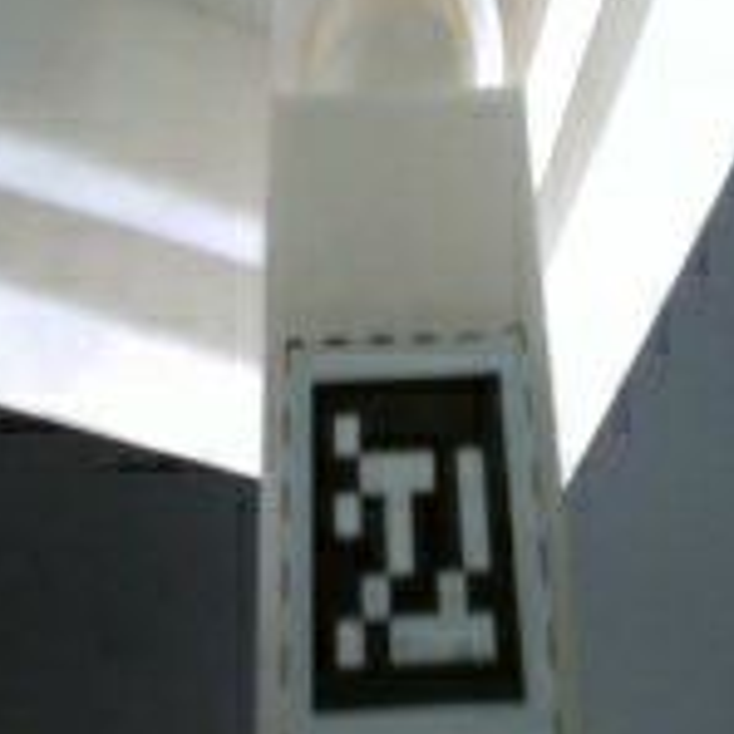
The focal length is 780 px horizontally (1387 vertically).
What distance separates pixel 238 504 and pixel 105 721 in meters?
0.09

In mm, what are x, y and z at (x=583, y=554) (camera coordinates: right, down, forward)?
(60, 29, 216)

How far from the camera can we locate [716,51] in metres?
0.11

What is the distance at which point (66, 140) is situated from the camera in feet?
0.41

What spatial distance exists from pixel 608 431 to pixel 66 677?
173mm

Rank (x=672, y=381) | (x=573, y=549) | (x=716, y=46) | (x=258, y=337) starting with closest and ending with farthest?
(x=716, y=46) → (x=258, y=337) → (x=672, y=381) → (x=573, y=549)

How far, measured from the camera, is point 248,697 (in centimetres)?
25.4

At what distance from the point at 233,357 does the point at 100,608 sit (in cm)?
11.6

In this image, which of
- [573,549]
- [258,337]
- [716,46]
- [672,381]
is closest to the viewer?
[716,46]

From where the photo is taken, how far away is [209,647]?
240 millimetres

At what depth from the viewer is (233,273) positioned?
5.44 inches

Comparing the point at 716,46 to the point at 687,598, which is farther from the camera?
the point at 687,598

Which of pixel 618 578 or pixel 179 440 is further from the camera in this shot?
pixel 618 578

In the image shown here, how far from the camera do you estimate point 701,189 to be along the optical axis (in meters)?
0.12

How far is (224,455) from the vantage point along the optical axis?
5.81 inches

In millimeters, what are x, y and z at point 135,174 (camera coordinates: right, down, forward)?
(-37, -17, 124)

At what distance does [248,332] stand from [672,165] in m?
0.07

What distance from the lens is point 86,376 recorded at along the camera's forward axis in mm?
138

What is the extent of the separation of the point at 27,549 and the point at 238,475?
0.211ft

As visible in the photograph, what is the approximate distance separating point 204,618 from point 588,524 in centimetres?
11.2

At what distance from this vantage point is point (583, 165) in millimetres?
118

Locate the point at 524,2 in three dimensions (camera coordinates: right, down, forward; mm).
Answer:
(24, -31, 121)

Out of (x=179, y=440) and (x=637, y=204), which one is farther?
(x=179, y=440)
